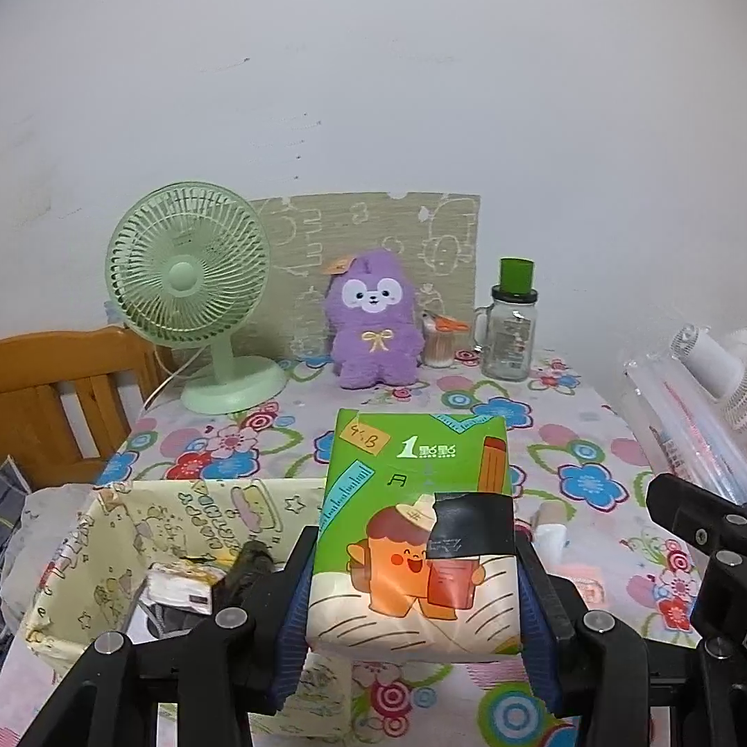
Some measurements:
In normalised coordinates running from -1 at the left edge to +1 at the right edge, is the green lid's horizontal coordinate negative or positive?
positive
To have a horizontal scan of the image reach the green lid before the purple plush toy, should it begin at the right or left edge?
right
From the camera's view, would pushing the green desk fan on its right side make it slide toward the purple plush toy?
no
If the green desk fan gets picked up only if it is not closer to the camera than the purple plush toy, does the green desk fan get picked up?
no
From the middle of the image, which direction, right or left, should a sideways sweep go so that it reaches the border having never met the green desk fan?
right
